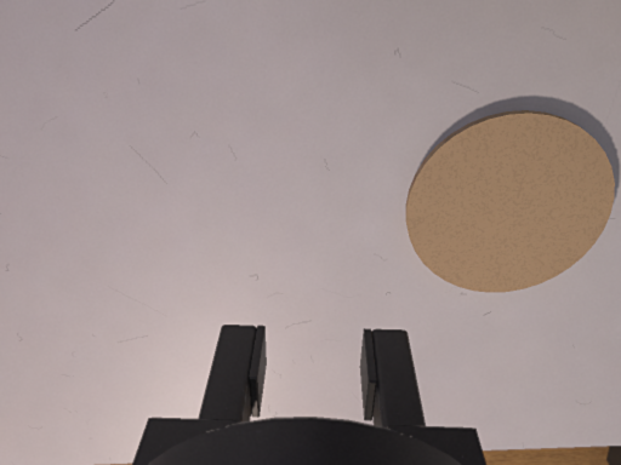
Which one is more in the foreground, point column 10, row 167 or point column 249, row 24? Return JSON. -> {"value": "point column 249, row 24"}
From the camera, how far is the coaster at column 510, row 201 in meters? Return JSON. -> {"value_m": 0.215}
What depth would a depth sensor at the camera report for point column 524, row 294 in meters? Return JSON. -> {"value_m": 0.243}
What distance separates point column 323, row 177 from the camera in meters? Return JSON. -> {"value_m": 0.218}
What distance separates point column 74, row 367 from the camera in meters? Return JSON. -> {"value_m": 0.283}
